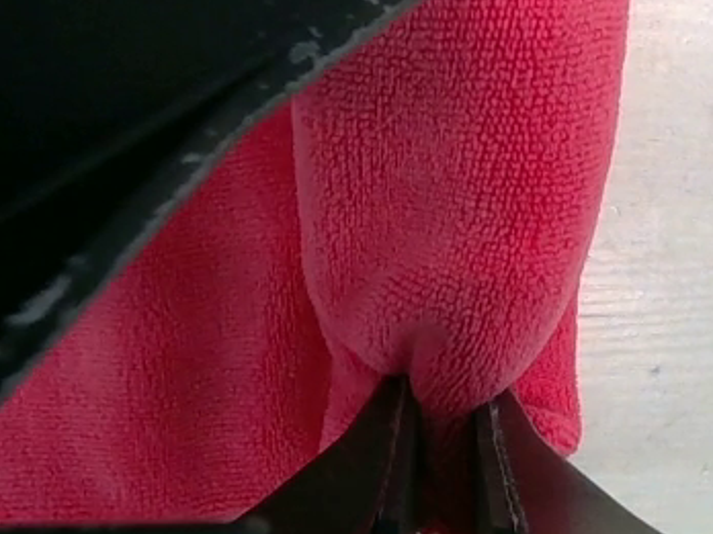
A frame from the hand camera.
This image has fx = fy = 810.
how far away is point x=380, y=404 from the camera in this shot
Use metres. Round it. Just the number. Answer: 0.12
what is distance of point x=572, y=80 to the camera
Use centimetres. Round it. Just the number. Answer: 11
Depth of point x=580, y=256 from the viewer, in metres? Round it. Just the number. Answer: 0.12
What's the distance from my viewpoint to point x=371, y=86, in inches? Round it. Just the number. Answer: 5
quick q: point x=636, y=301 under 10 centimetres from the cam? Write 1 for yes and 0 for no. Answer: 0
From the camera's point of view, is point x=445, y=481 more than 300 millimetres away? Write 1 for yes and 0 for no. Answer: 0
